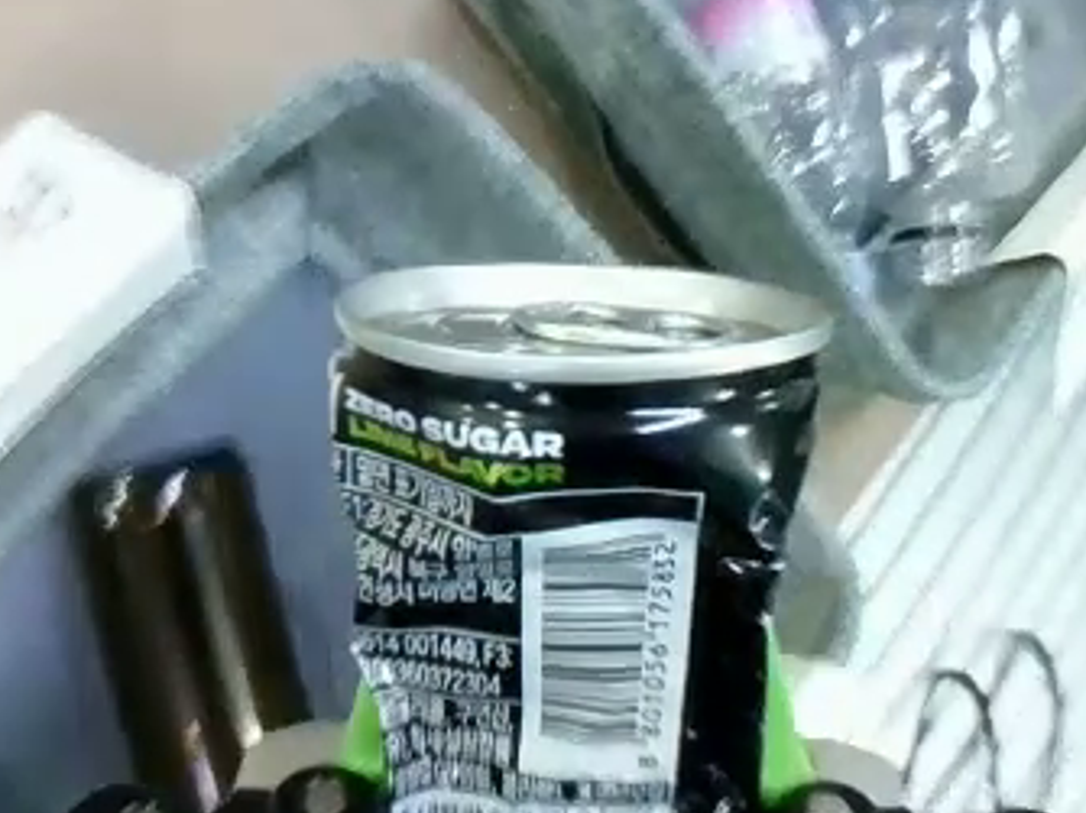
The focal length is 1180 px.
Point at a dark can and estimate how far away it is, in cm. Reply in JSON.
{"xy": [565, 442], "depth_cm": 10.2}
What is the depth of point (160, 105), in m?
0.370
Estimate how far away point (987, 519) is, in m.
0.654
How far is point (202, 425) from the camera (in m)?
0.367
